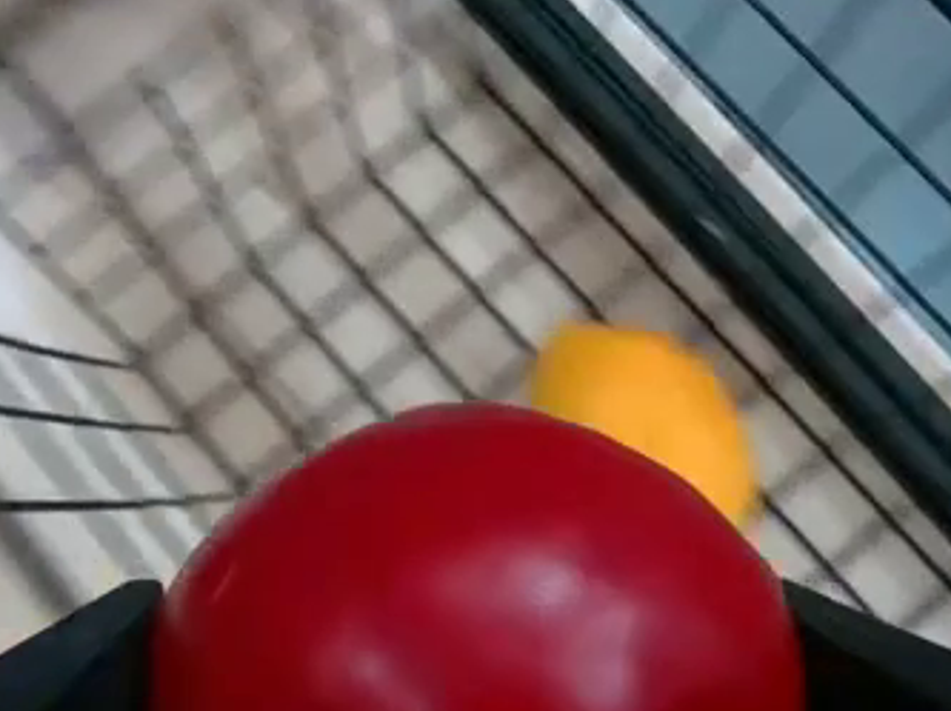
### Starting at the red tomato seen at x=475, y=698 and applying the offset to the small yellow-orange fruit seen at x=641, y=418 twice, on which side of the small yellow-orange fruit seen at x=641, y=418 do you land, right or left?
right

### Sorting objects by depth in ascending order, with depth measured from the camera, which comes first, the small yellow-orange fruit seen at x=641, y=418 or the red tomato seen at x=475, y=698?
the red tomato

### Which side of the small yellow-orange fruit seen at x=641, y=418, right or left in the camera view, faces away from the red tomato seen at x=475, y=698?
right

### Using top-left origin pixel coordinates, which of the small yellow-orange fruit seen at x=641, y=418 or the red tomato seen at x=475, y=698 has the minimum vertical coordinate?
the small yellow-orange fruit

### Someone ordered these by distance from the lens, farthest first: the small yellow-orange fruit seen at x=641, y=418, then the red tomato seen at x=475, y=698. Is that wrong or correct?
correct

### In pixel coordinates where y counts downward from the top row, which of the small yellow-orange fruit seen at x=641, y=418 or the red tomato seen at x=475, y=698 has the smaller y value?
the small yellow-orange fruit

